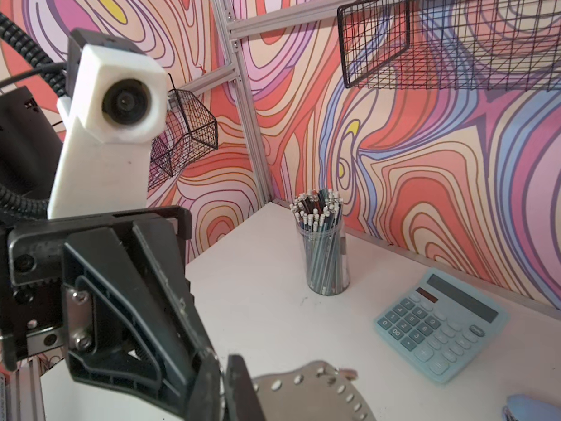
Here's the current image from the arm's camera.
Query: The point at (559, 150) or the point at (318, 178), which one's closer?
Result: the point at (559, 150)
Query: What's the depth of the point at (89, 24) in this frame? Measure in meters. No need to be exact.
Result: 0.53 m
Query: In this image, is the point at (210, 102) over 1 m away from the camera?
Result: no
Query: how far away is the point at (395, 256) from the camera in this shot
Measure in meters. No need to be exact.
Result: 0.69 m
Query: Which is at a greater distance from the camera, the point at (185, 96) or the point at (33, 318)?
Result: the point at (185, 96)
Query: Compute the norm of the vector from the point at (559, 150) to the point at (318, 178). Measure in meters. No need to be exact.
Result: 0.42 m
